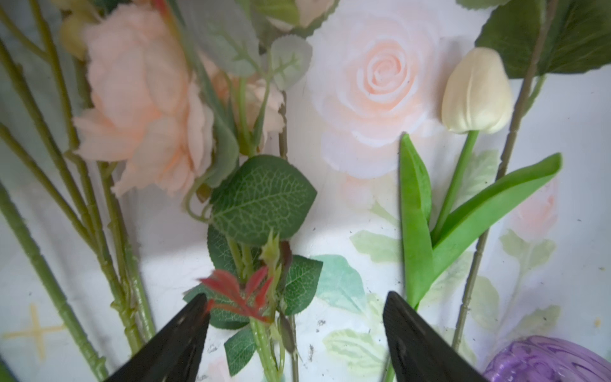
Moving the bare stem seen at column 531, row 72 horizontally to reach the green stem seen at column 96, row 361: right or left? Left
Toward the green stem seen at column 96, row 361, does the bare stem seen at column 531, row 72 need to move up or down in the image? Down
